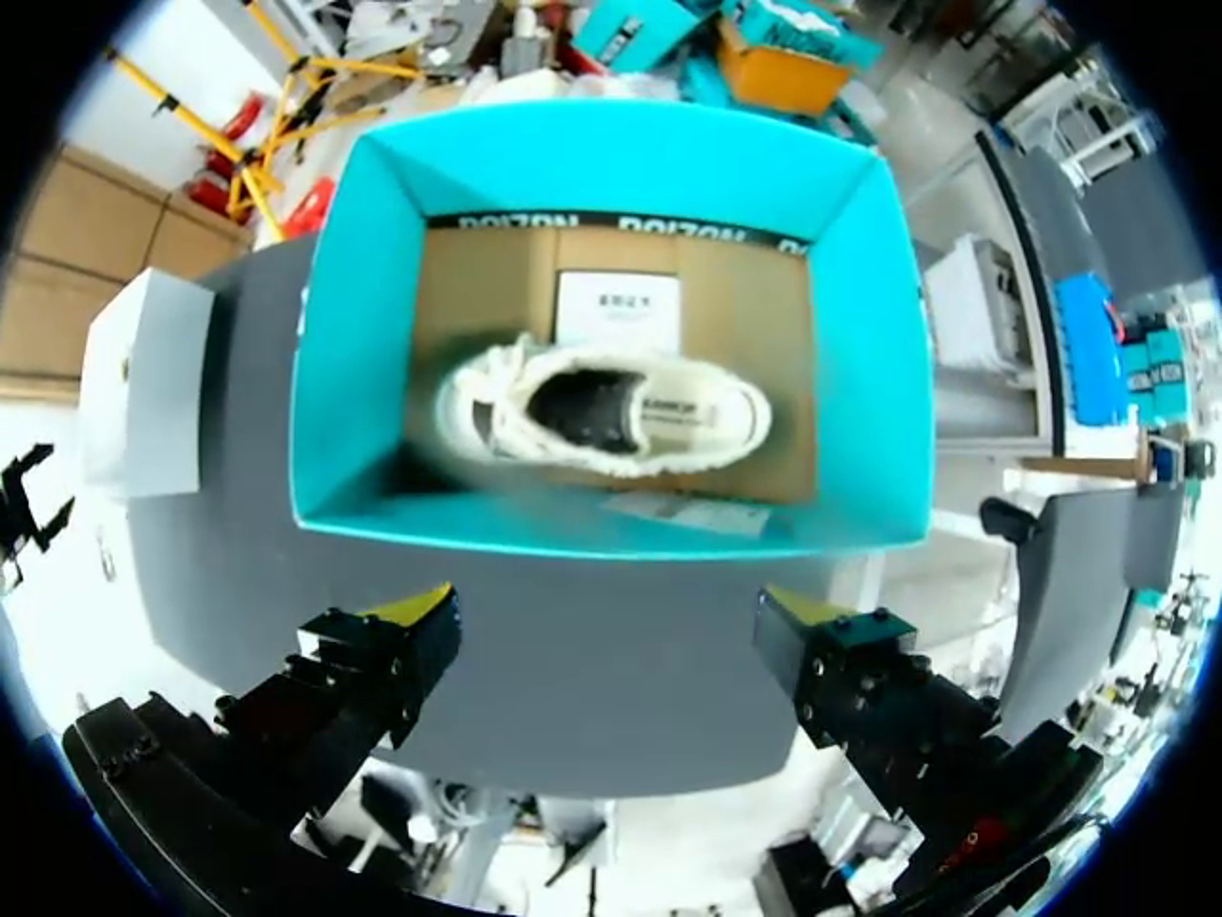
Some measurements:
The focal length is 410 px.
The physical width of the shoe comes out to 86 millimeters.
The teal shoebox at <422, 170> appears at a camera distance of 250 millimeters.
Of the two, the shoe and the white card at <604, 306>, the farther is the white card.
